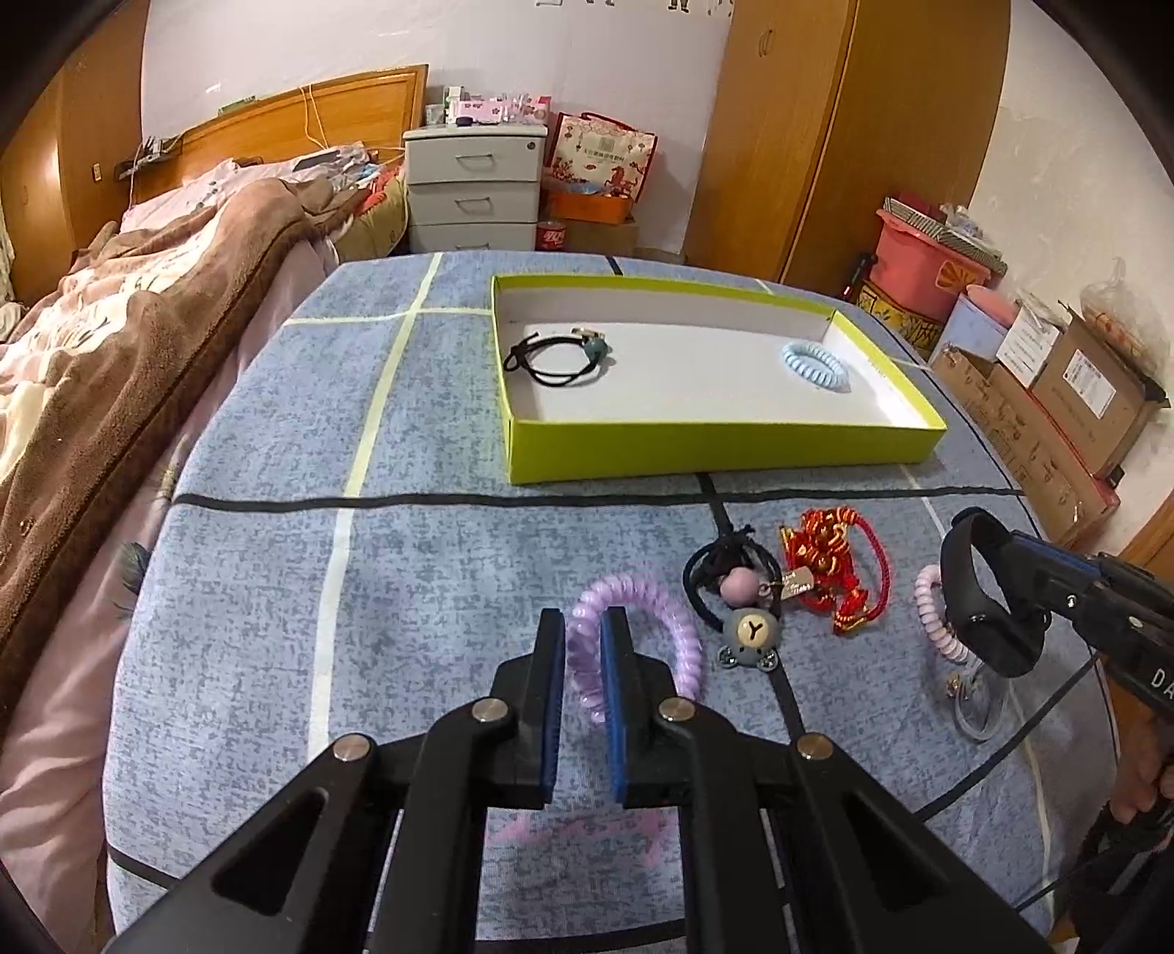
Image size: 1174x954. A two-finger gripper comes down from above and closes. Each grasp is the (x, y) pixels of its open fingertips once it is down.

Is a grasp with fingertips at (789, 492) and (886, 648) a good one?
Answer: Yes

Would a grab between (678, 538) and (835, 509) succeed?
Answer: No

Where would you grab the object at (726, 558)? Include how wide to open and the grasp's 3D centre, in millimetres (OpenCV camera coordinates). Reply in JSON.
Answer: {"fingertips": [[767, 682], [796, 508]], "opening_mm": 90, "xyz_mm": [83, 32, 168]}

